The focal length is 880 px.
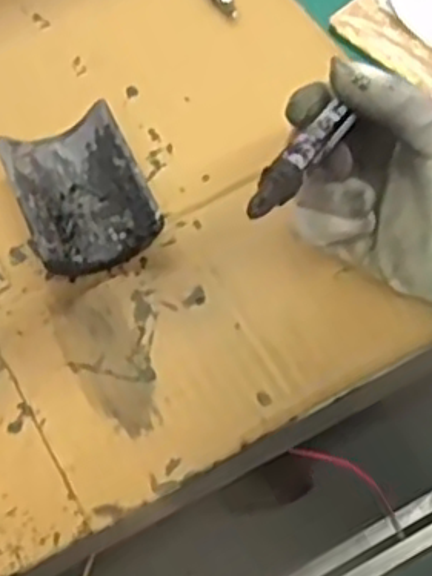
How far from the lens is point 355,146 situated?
434 millimetres

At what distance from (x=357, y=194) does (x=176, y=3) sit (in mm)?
223

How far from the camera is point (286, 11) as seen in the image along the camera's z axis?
0.542 metres

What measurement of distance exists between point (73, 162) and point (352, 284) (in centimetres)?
16.6

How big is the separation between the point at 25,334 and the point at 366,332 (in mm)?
170

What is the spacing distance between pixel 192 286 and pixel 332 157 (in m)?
0.102

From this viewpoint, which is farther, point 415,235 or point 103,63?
point 103,63

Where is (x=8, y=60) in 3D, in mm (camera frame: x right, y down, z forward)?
(-126, -138, 532)

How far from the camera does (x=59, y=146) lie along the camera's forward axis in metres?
0.483

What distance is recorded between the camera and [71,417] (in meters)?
0.414

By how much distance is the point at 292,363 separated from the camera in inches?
16.72

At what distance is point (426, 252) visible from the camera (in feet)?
1.368

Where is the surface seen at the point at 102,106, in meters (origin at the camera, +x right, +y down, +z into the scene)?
(-0.062, -0.099, 0.480)

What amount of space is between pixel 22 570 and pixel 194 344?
0.131m

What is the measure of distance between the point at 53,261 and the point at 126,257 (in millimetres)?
38

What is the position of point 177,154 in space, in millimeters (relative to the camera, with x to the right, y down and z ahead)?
(-21, -74, 490)

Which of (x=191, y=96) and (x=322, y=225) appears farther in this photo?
(x=191, y=96)

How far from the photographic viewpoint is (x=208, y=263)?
1.485ft

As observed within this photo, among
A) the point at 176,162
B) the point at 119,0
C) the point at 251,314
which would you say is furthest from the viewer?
the point at 119,0

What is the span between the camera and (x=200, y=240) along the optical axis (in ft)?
1.510

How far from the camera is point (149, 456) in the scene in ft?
1.326

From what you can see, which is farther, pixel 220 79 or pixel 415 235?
pixel 220 79

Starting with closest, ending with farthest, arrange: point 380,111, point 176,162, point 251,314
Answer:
1. point 380,111
2. point 251,314
3. point 176,162
